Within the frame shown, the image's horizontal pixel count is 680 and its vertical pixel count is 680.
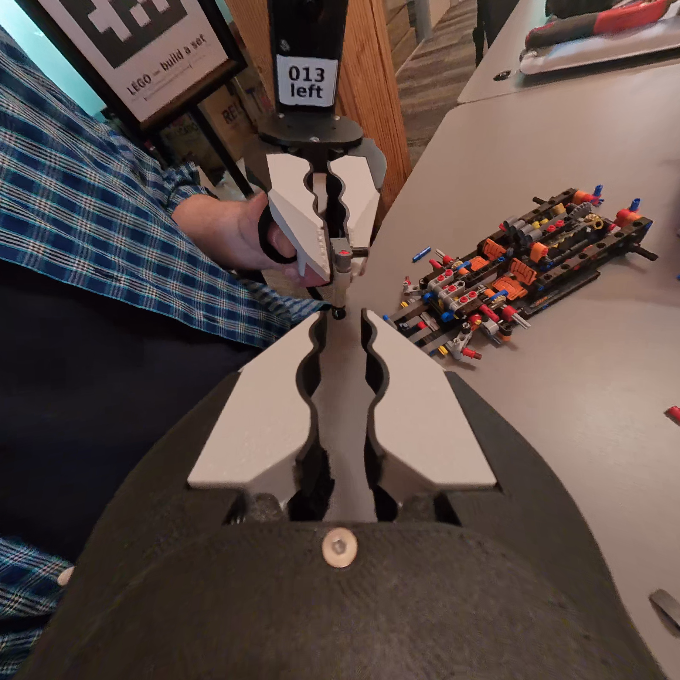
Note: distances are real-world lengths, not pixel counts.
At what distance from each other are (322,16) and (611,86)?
0.439 metres

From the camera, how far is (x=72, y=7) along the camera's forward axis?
0.442 meters

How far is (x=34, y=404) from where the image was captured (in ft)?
0.614

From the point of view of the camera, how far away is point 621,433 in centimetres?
18.3

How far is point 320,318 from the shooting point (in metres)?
0.123

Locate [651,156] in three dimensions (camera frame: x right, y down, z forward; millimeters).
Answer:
(310, -181, 293)

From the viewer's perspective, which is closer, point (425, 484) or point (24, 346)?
point (425, 484)

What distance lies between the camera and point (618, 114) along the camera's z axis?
346 millimetres

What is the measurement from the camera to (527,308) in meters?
0.242

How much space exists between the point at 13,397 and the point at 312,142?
0.240m

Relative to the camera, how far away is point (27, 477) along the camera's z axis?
0.589 feet

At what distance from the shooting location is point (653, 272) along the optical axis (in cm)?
23.0

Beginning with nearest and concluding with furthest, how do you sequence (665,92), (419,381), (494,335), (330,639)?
1. (330,639)
2. (419,381)
3. (494,335)
4. (665,92)

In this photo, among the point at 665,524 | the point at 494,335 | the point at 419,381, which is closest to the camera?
the point at 419,381

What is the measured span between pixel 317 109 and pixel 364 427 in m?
0.246

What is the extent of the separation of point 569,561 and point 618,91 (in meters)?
0.564

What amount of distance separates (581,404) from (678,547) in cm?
8.0

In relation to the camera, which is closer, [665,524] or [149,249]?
[665,524]

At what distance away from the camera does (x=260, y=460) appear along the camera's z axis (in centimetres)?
6.7

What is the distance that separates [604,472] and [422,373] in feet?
0.561

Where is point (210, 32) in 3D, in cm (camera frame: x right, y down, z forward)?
(-22.1, -52.5, 51.7)

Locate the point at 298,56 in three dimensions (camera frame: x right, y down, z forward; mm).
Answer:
(-26, -176, 187)

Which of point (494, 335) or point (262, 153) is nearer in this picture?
point (262, 153)
